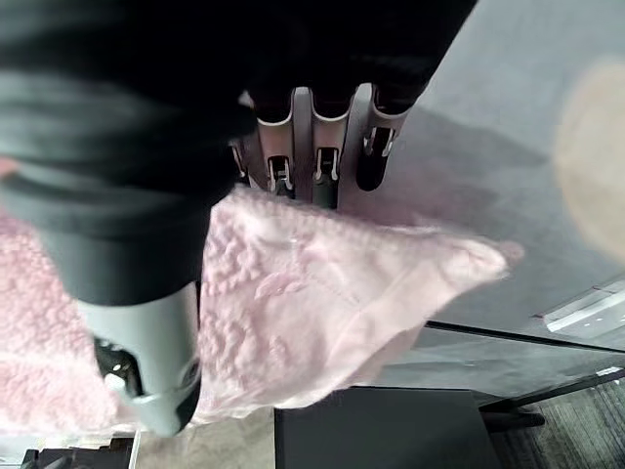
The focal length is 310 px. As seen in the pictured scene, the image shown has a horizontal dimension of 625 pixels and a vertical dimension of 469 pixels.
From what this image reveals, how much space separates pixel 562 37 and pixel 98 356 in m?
0.194

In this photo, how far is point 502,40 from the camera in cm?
11.9

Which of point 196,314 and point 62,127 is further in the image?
point 196,314

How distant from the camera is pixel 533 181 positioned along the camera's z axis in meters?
0.184

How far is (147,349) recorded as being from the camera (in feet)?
0.259

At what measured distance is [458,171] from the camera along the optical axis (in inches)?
6.71

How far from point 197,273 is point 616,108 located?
0.690ft

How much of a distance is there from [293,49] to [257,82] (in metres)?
0.015

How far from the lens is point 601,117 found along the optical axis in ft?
0.503

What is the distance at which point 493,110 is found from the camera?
144 millimetres

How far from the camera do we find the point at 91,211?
5.4 centimetres

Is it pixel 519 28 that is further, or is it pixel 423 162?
pixel 423 162

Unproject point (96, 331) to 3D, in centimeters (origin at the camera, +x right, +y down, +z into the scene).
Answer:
(-4.8, 2.0, 7.4)

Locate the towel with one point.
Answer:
(322,304)

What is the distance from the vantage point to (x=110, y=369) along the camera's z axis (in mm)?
80

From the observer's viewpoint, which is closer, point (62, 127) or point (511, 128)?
point (62, 127)

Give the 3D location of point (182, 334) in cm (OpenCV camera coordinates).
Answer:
(-3.1, 2.3, 8.4)
